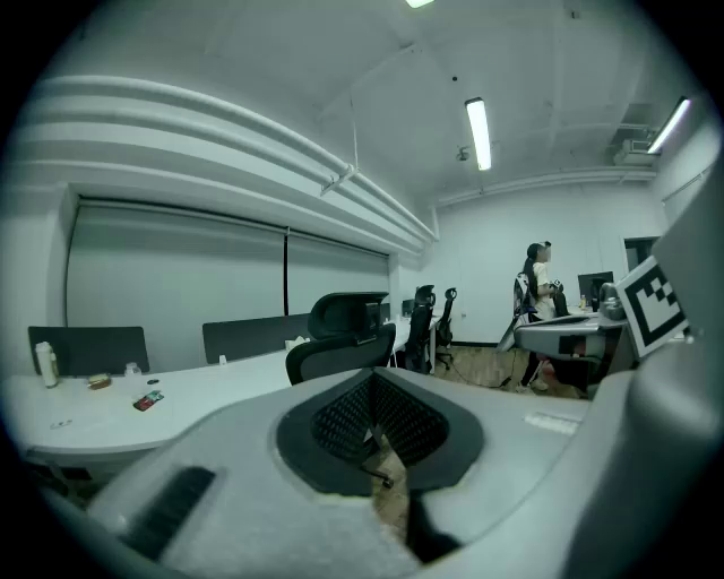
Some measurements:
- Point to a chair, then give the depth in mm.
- (338, 331), 555mm
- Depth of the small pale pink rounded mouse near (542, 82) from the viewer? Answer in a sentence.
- I don't see the small pale pink rounded mouse anywhere in the frame.
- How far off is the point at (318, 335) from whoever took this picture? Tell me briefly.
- Roughly 530mm from the viewpoint.
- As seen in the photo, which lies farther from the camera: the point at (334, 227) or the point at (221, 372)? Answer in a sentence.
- The farther one is the point at (334, 227).
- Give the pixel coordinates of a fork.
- There isn't a fork in this view.
